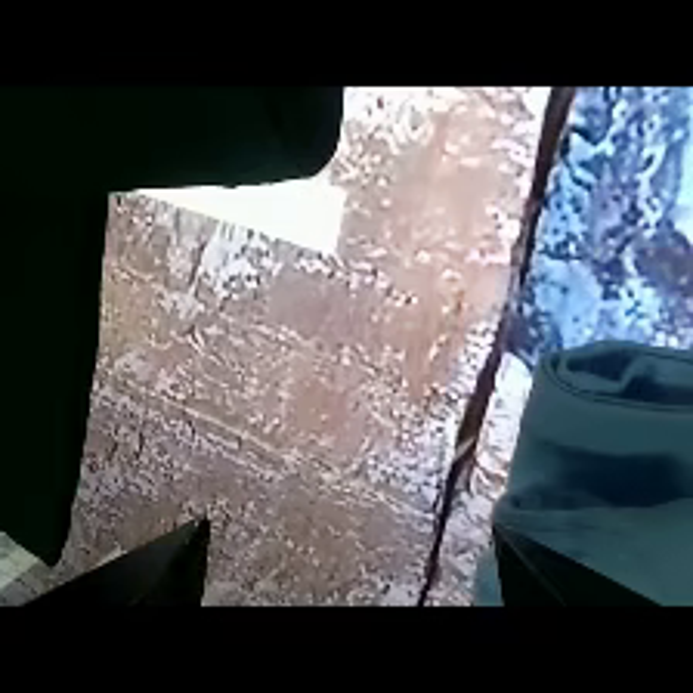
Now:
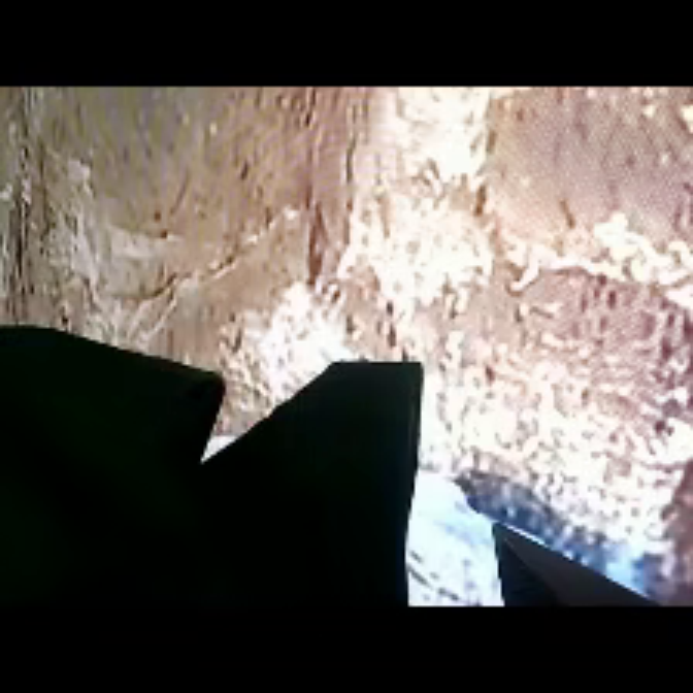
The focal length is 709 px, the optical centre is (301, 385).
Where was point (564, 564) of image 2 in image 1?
on the gripper
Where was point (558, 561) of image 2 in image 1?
on the gripper
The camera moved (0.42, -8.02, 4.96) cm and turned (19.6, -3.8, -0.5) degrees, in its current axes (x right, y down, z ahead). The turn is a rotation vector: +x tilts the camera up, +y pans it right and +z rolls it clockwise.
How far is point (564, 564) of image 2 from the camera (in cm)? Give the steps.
Same point in image 1: it moves with the camera, so can't triangulate
Depth ≈ 15.8 cm
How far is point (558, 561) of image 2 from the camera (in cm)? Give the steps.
Same point in image 1: it moves with the camera, so can't triangulate
Depth ≈ 16.0 cm
